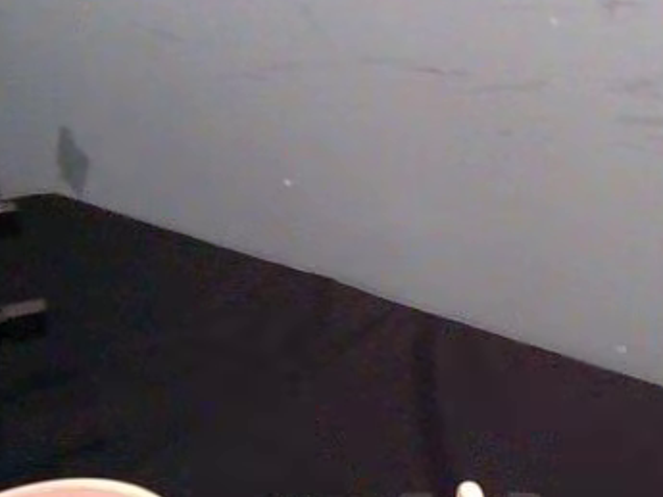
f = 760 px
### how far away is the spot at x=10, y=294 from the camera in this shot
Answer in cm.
about 66.9cm

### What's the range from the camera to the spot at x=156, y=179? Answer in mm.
about 757mm

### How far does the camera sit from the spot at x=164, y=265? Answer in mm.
about 682mm

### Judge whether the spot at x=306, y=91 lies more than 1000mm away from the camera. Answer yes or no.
no

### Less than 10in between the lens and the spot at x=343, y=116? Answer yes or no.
no

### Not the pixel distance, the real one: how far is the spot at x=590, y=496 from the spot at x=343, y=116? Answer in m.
about 0.313m

